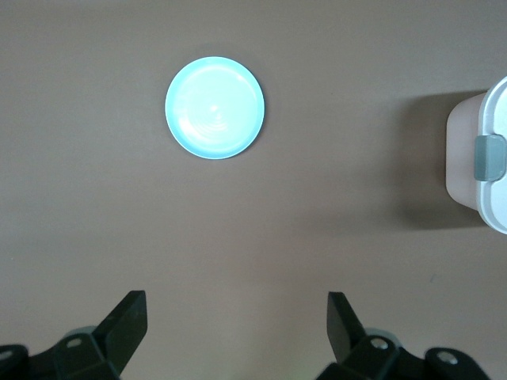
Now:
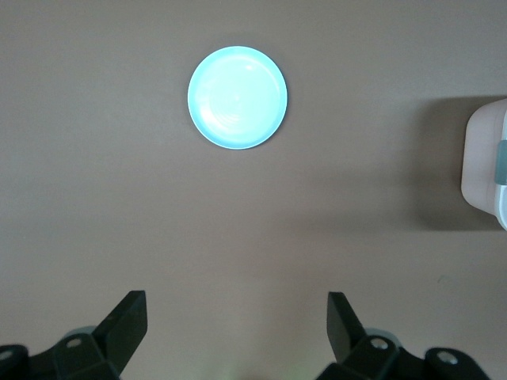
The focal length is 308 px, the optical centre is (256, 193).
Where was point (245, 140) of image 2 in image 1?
[226, 149]
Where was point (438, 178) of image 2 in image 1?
[422, 176]
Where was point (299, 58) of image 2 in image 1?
[274, 64]
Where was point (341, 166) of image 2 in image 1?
[323, 170]
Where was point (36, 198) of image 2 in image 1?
[21, 219]
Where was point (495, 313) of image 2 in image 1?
[490, 310]
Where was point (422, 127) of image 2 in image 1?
[403, 125]
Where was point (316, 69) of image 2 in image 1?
[292, 74]
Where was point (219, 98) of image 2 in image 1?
[197, 109]
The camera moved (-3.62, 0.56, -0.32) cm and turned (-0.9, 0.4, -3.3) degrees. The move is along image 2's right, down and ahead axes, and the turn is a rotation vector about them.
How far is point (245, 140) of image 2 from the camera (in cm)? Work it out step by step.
Match in image 1: (226, 149)
Lens distortion: small
With the camera's turn undone = (226, 149) rotated by (0.9, -0.4, 3.3) degrees = (226, 142)
Disparity in x = 226 − 245 = -19 px
Pixels from centre = 226 − 256 = -30 px
Depth = (focal length × move right − pixels from centre × move ahead) ÷ disparity = (308 × (-3.62) − (-30) × (-0.32)) ÷ (-19) = (-1114.96 − 9.6) ÷ (-19) = -1124.56 ÷ (-19) = 59.2 cm
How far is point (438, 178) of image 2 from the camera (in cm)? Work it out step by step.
Match in image 1: (422, 176)
Lens distortion: small
With the camera's turn undone = (422, 176) rotated by (0.9, -0.4, 3.3) degrees = (420, 181)
Disparity in x = 420 − 438 = -18 px
Pixels from centre = 420 − 256 = 164 px
Depth = (focal length × move right − pixels from centre × move ahead) ÷ disparity = (308 × (-3.62) − 164 × (-0.32)) ÷ (-18) = (-1114.96 − (-52.48)) ÷ (-18) = -1062.48 ÷ (-18) = 59.0 cm
